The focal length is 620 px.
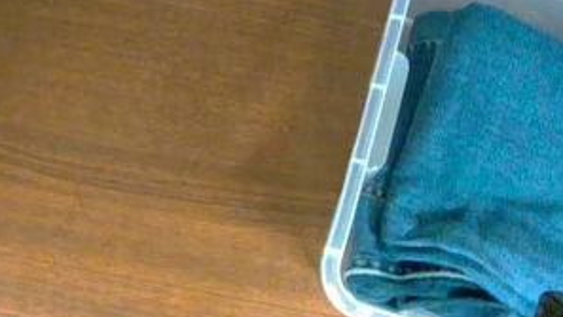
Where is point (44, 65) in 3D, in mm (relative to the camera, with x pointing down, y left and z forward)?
(-80, 204, 511)

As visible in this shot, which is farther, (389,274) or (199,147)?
(199,147)

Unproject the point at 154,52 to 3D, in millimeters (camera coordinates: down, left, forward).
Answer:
(-92, 111, 522)

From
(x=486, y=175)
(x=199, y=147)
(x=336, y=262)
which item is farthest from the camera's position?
(x=199, y=147)

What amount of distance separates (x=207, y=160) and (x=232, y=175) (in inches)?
0.94

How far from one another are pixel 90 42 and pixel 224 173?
164 millimetres

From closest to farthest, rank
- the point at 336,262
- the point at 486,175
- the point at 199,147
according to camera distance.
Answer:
the point at 336,262 → the point at 486,175 → the point at 199,147

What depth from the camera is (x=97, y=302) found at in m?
0.478

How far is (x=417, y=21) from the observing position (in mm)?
483

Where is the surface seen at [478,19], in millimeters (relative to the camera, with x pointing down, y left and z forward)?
(-97, -136, 431)

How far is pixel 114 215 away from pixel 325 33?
0.779ft

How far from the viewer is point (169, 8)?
0.532 meters

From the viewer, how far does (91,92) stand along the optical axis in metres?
0.510

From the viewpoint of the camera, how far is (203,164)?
50.7 cm

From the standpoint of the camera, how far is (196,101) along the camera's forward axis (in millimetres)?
517

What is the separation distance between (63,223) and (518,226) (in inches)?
13.32

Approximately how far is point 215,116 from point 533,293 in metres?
0.269

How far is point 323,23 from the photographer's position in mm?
542

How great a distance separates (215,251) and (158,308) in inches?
2.42

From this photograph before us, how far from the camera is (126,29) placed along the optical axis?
524mm

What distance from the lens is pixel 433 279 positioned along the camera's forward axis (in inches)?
16.48

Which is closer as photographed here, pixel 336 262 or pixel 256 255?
pixel 336 262

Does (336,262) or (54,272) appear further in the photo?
(54,272)
